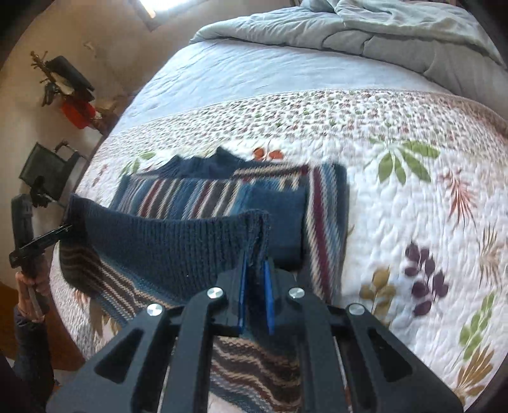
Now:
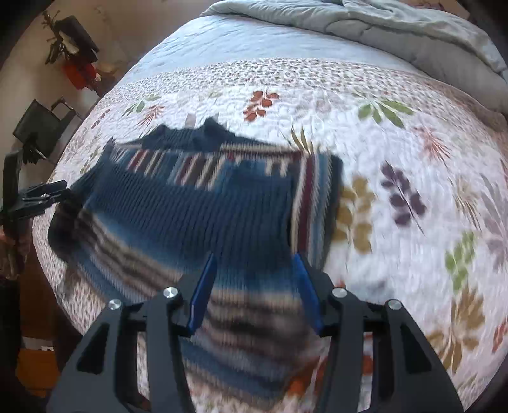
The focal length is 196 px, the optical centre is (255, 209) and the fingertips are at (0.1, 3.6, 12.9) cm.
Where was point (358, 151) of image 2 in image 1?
[380, 231]
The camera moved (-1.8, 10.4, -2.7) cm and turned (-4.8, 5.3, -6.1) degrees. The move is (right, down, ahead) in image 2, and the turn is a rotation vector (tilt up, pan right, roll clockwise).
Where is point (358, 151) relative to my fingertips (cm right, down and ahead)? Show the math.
In image 1: (380, 231)
Lens distortion: too large to triangulate
Depth ≈ 23.7 cm
Right of the camera ≈ 14.5 cm
Down from the camera ≈ -8.0 cm
From the fingertips = (right, down, depth) - fingertips = (14.5, -8.0, 23.7) - (0.1, 3.6, 12.9) = (14.4, -11.6, 10.8) cm
Between the fingers? no
